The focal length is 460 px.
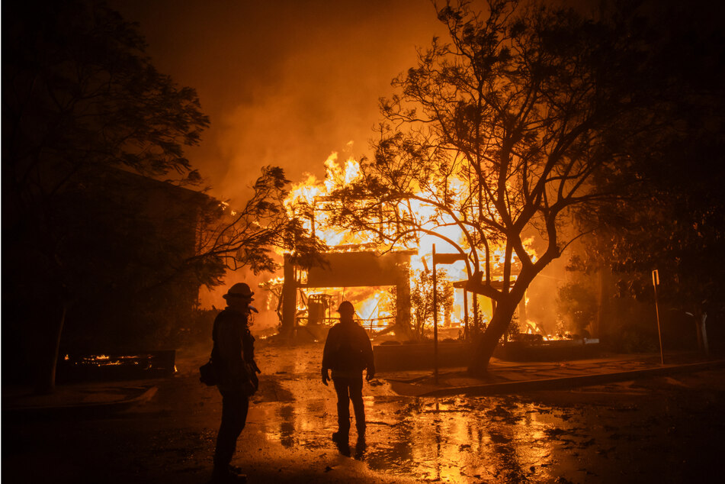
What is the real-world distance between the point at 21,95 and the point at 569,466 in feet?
43.0

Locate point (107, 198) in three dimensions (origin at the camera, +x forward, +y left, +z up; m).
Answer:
(10.55, 5.85, 0.99)

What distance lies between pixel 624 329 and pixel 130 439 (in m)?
19.9

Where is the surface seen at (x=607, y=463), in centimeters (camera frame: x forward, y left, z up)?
(529, -283, -254)

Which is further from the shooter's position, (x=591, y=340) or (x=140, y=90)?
(x=591, y=340)

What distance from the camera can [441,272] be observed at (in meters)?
18.1

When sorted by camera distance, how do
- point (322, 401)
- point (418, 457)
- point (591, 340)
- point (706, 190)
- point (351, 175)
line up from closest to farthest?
point (418, 457)
point (322, 401)
point (706, 190)
point (591, 340)
point (351, 175)

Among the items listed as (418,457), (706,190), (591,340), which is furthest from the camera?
(591,340)

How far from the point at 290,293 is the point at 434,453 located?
23932mm

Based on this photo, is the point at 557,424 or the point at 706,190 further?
the point at 706,190

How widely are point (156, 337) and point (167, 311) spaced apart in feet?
3.73

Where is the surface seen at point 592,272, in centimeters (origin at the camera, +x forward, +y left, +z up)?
(2261, -1134, -148)

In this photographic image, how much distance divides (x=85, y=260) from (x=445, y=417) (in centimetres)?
837

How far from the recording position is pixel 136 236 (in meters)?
10.4

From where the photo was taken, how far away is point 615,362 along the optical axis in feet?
51.7

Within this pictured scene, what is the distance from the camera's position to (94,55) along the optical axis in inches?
414

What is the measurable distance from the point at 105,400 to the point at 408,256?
19.1 metres

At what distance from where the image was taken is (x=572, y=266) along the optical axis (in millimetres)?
21594

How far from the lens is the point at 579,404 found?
9.13 metres

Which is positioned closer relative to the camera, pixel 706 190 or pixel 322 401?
pixel 322 401

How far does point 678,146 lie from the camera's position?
12688mm

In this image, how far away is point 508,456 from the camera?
5.63 m

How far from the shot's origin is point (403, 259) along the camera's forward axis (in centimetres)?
2741
